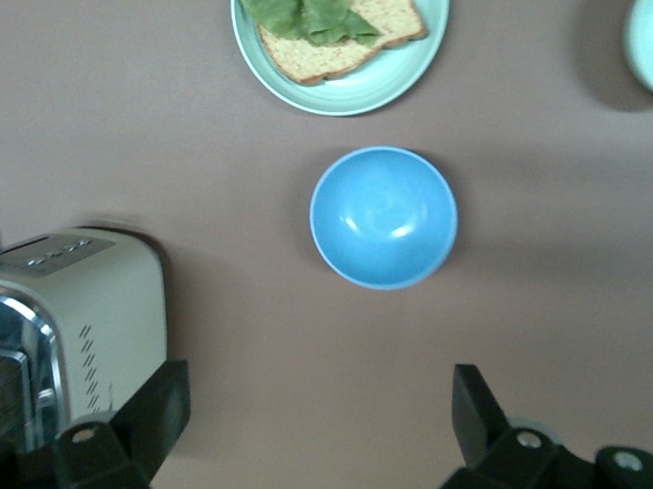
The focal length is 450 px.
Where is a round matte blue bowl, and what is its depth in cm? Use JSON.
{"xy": [383, 217], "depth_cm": 45.8}
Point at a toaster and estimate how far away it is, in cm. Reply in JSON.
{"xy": [56, 331], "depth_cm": 34.0}
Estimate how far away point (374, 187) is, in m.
0.448
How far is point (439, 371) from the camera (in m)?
0.498
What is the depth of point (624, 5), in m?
0.403
